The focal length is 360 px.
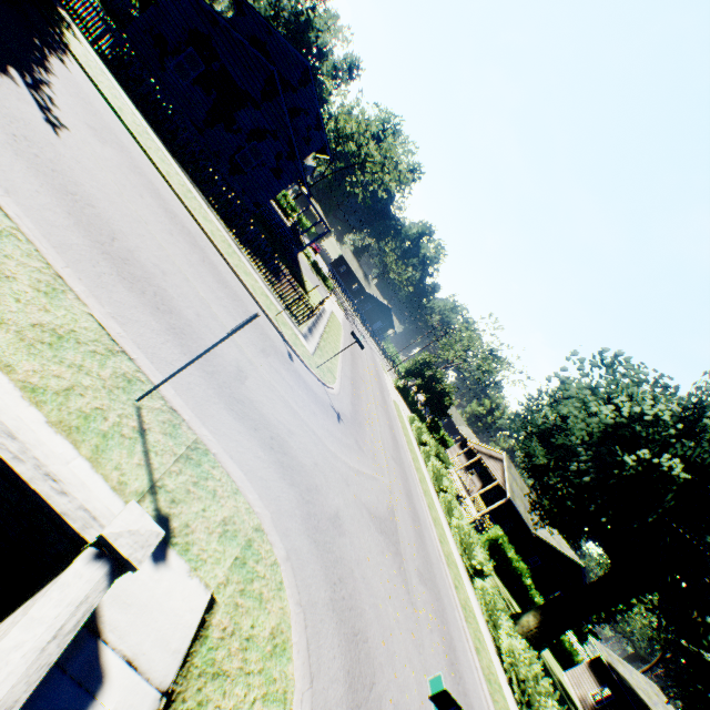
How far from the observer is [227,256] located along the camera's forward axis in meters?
14.4

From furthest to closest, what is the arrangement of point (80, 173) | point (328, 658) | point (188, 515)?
1. point (80, 173)
2. point (328, 658)
3. point (188, 515)

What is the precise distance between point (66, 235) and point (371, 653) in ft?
32.3

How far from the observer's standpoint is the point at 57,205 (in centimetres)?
670

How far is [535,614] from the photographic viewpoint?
790 inches

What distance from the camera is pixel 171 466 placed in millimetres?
5250

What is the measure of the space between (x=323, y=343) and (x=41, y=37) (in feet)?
52.5

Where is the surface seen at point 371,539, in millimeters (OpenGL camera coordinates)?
(474, -5447, -10469)

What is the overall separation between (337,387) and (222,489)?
1258cm

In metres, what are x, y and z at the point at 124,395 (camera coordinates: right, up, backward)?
(-3.41, -0.60, -5.26)

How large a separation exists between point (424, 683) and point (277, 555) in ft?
18.0

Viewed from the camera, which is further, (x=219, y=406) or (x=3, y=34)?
(x=3, y=34)

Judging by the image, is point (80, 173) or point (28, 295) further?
point (80, 173)

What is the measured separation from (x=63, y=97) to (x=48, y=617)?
13.0 metres

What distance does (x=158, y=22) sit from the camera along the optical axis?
59.1 ft

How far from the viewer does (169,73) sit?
1905 cm

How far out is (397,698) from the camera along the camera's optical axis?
6.97 m

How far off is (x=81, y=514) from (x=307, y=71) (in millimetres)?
34594

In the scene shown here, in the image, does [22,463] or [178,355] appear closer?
[22,463]

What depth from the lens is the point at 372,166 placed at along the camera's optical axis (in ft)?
190

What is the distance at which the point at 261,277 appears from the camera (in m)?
17.4

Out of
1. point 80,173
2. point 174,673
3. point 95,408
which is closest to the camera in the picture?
point 174,673

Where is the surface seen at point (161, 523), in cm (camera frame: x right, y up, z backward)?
(-248, -215, -455)
